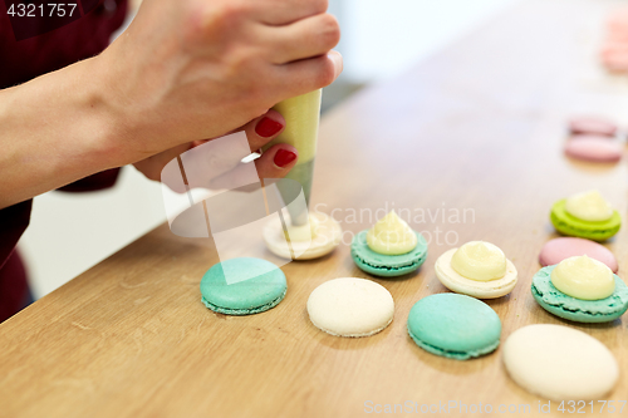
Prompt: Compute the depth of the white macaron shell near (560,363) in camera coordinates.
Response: 31.6 centimetres

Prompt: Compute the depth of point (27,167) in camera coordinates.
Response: 35.4 centimetres

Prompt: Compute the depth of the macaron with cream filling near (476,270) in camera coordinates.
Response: 36.5 centimetres

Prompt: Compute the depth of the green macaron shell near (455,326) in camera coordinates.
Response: 33.3 centimetres

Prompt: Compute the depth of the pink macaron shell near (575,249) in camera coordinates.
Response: 39.9 centimetres

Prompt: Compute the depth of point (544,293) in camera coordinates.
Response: 35.6 centimetres

